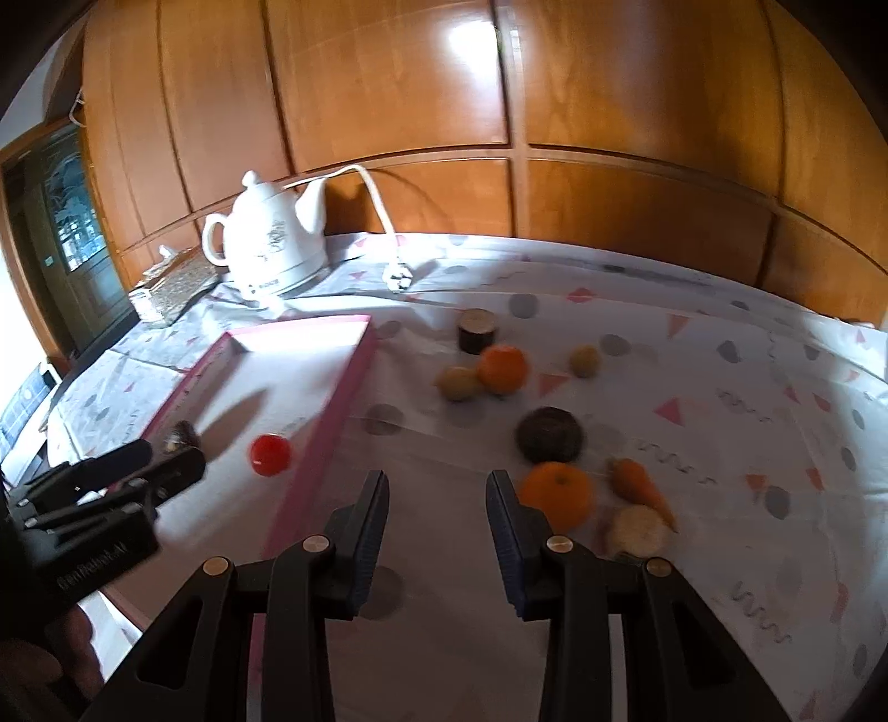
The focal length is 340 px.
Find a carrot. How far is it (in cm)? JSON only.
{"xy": [638, 481], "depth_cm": 17.2}
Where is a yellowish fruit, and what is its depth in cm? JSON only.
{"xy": [457, 382], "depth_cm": 24.7}
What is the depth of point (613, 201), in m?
0.354
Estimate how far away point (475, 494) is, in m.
0.195
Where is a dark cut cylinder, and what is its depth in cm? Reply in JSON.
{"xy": [477, 331], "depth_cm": 28.0}
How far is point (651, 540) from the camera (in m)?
0.136
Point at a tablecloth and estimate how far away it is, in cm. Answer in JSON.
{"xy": [694, 356], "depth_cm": 26.2}
